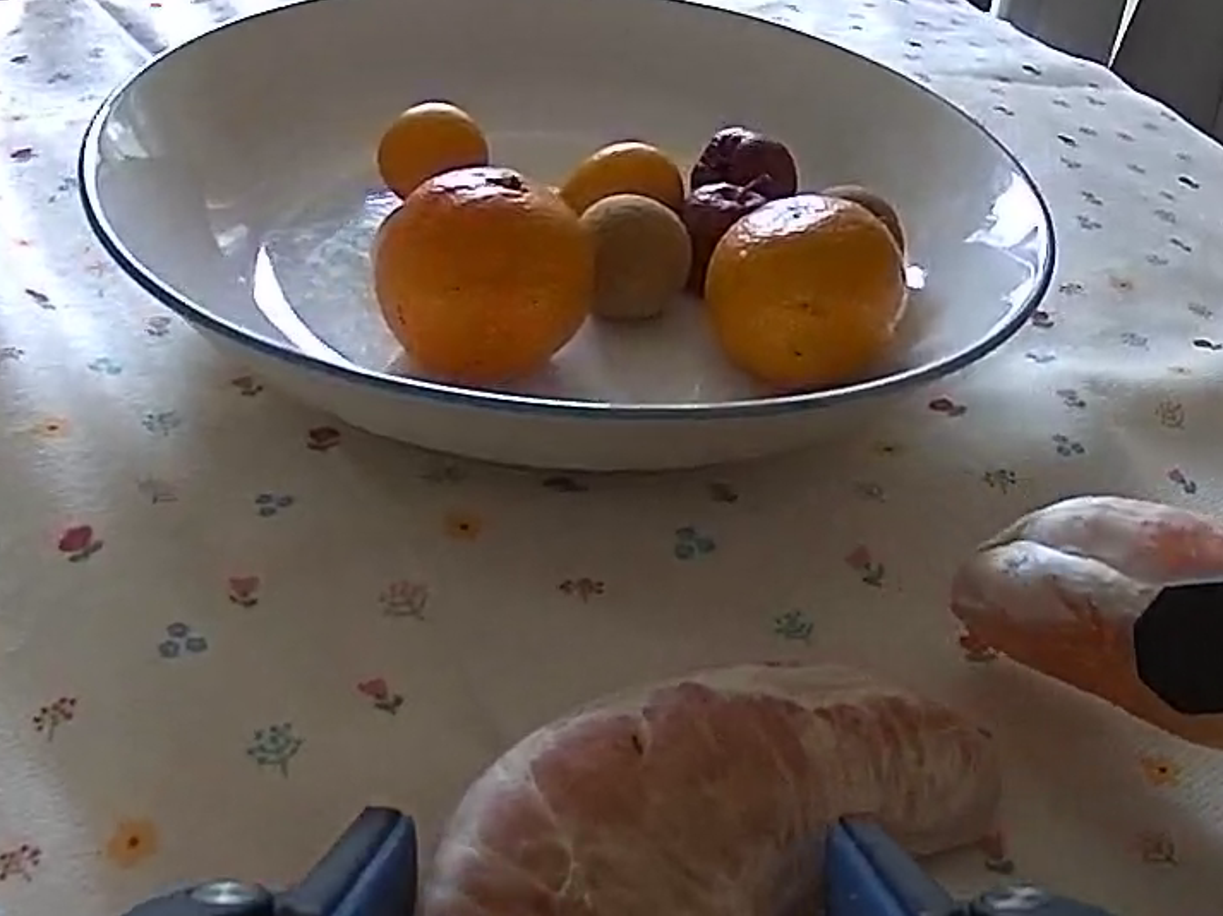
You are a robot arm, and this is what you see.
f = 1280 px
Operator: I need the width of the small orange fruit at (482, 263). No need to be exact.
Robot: 4 centimeters.
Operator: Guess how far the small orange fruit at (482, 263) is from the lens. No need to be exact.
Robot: 23 centimeters.
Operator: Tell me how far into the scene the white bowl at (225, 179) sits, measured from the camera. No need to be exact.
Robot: 27 centimeters.
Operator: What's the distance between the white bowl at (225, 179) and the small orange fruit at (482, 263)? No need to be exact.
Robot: 8 centimeters.
